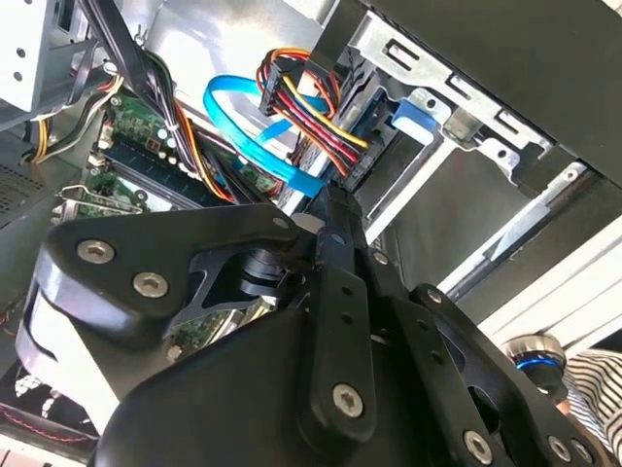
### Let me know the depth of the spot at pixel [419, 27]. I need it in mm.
Close to 118mm.

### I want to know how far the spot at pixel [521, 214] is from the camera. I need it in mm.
Estimated at 156mm.

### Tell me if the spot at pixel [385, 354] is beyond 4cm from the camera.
yes

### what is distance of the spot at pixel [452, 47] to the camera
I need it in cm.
Depth: 12.0cm.

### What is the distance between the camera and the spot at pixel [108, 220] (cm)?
It's roughly 8.4cm from the lens.

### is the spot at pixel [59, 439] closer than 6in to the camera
no

